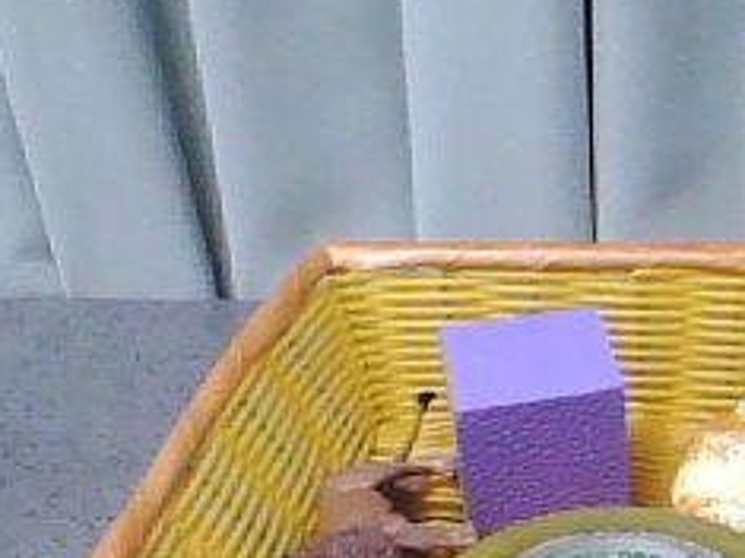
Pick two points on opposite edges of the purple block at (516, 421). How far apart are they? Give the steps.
True size ≈ 5.9 cm
Edges: (457, 430), (626, 406)
Size in pixels = √((626 - 457)² + (430 - 406)²) = 171 px
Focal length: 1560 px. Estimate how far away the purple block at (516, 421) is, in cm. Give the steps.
Depth = focal length · true size / size in pixels = 1560 · 5.9 / 171 = 53.8 cm
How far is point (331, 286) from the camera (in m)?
0.616
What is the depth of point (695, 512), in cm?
52.5
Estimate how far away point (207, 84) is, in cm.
73.3
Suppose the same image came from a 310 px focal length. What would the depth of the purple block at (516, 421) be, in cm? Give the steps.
Depth = focal length · true size / size in pixels = 310 · 5.9 / 171 = 10.7 cm
